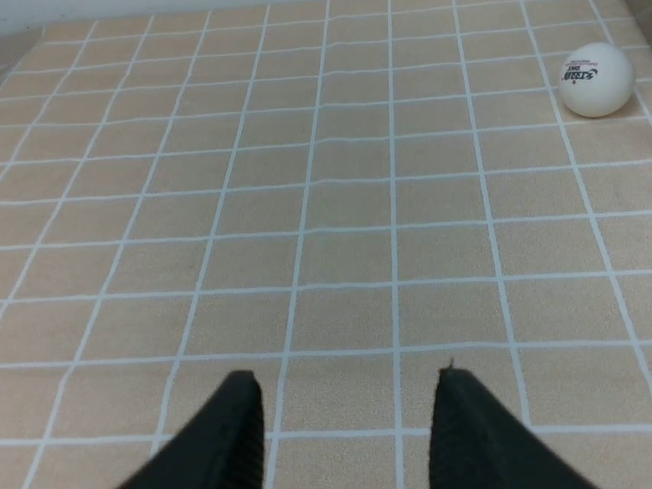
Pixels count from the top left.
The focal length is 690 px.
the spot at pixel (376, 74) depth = 457 millimeters
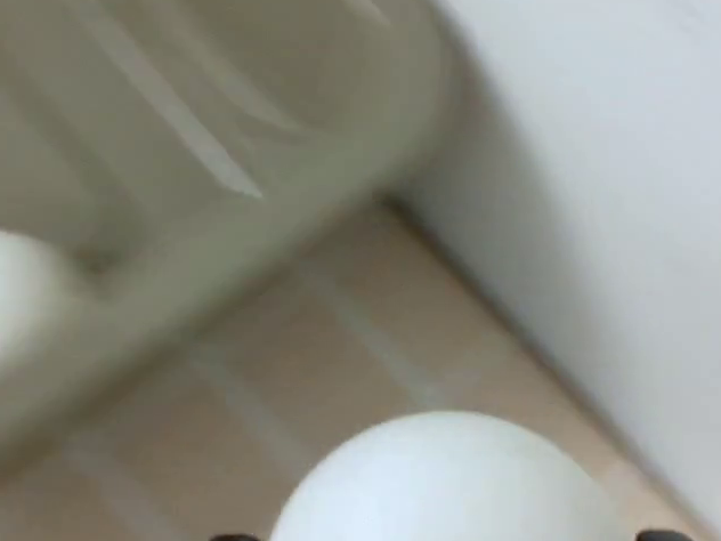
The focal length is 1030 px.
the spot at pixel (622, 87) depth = 188 millimeters
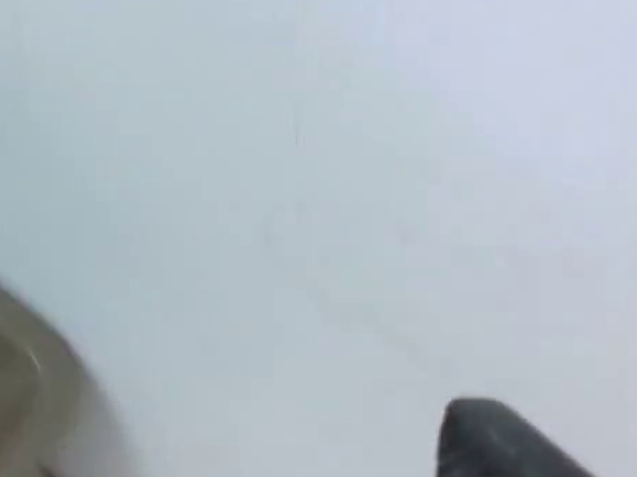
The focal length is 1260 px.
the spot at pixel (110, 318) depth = 442 millimeters
